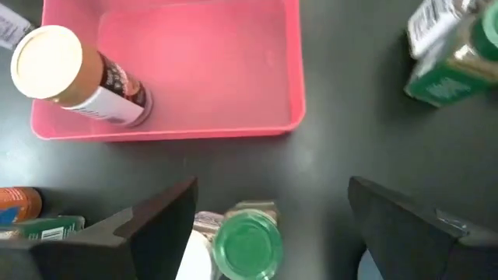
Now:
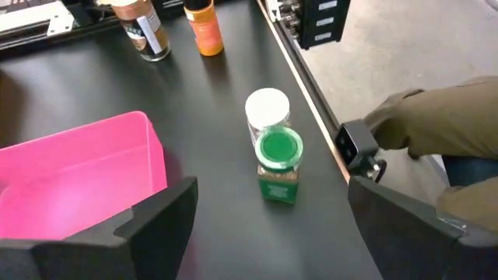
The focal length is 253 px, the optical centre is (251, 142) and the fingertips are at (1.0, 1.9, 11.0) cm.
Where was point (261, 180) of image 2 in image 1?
[441, 67]
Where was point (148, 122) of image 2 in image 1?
out of view
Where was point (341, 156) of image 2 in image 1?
out of view
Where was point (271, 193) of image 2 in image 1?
[432, 88]
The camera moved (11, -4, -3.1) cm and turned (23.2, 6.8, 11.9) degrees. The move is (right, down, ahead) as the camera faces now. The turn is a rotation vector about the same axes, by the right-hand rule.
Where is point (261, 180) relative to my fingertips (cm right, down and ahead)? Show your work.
Same point in image 1: (441, 67)
Lens distortion: small
Without the rotation = (441, 67) rotated by (-23.2, -6.8, -11.9) degrees = (382, 143)
Disparity in x = 382 - 261 = 121 px
Pixels from centre = 382 - 251 = 131 px
Depth = (focal length * move right - pixels from centre * move ahead) / disparity = (253 * 11 - 131 * (-3.1)) / 121 = (2783 - (-406.1)) / 121 = 3189.1 / 121 = 26.4 cm
Right of the camera = (x - centre x) * depth / focal length = (261 - 251) * 26.4 / 253 = 1.0 cm
Down from the camera = (y - centre y) * depth / focal length = (180 - 142) * 26.4 / 253 = 4.0 cm
From the fingertips = (right, down, depth) - fingertips = (1.0, 4.0, 26.4) - (1.0, 1.9, 11.0) = (0.0, 2.1, 15.4) cm
Is that point where the fingertips would close? no
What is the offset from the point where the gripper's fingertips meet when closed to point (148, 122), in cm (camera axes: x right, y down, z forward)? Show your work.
Same point in image 1: out of view, so can't triangulate
Depth by eye ~ 31.3 cm
Right of the camera = (x - centre x) * depth / focal length = (148 - 251) * 31.3 / 253 = -12.7 cm
Down from the camera = (y - centre y) * depth / focal length = (122 - 142) * 31.3 / 253 = -2.5 cm
From the fingertips = (right, down, depth) - fingertips = (-12.7, -2.5, 31.3) - (1.0, 1.9, 11.0) = (-13.7, -4.4, 20.3) cm
Is that point where the fingertips would close? no
